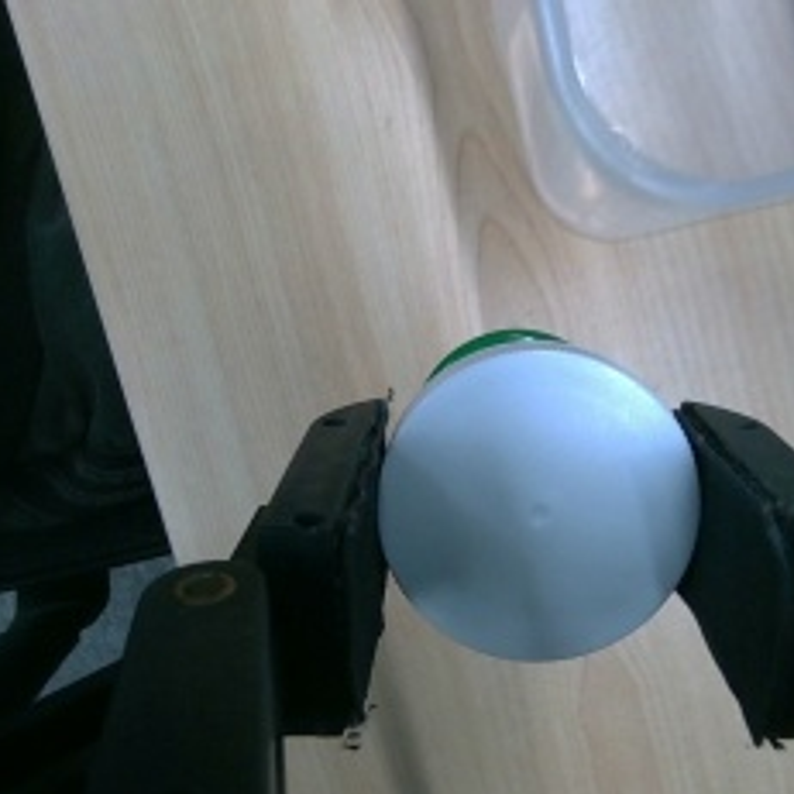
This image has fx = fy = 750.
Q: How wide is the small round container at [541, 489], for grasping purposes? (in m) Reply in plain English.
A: I'd say 0.039 m.
